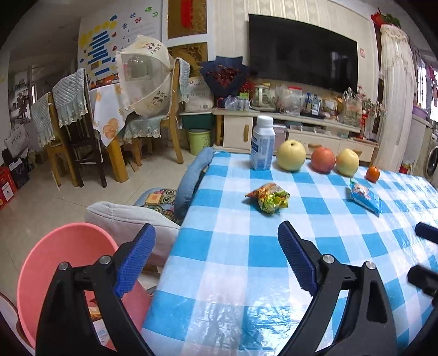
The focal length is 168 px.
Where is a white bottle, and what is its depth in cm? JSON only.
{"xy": [262, 144], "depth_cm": 38.6}
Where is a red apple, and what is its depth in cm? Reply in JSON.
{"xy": [323, 160], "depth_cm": 38.8}
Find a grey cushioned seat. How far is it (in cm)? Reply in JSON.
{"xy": [129, 219], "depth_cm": 26.3}
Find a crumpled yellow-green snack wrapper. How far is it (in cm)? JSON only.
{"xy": [270, 198], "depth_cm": 27.6}
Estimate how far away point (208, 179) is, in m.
0.39
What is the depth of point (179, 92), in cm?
117.5
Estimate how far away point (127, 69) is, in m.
0.94
